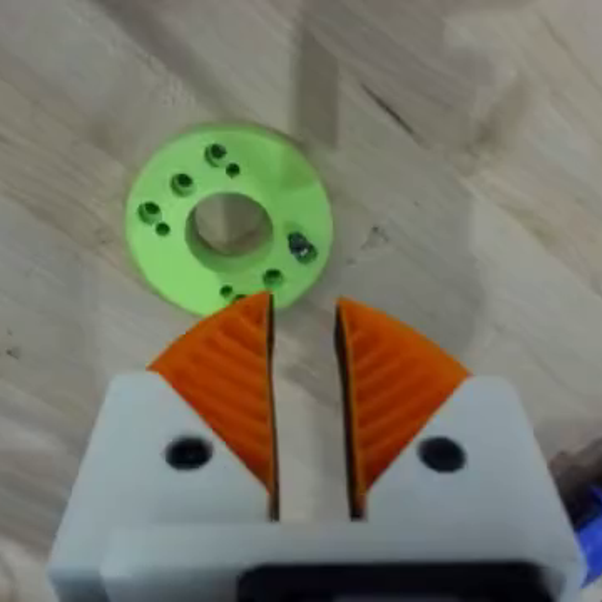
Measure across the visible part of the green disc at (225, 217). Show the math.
Actual span ≈ 8.7 cm
Opposite edges: (126, 226), (329, 208)
Span in the image = sqrt((329 - 126)^2 + (226 - 208)^2) = 204 px
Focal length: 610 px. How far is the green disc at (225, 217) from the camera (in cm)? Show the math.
Depth = focal length * actual span / span in the image = 610 * 8.7 / 204 = 26.0 cm
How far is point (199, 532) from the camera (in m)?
0.108
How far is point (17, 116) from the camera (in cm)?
25.6
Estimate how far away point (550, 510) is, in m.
0.111
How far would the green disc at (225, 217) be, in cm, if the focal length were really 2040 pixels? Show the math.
Depth = focal length * actual span / span in the image = 2040 * 8.7 / 204 = 87.0 cm
